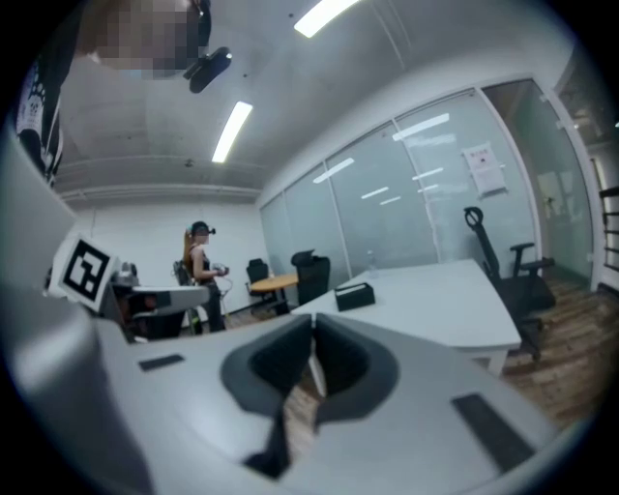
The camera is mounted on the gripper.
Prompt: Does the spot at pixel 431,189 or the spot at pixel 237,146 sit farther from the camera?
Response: The spot at pixel 237,146.

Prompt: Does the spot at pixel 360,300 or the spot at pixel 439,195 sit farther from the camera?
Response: The spot at pixel 439,195.

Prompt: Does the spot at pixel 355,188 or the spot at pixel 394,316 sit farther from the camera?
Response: The spot at pixel 355,188.

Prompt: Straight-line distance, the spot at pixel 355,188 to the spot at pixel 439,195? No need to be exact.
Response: 97 cm.

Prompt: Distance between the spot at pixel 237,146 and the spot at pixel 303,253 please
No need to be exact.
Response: 264 cm.

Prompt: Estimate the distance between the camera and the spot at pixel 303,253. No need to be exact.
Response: 138 cm.

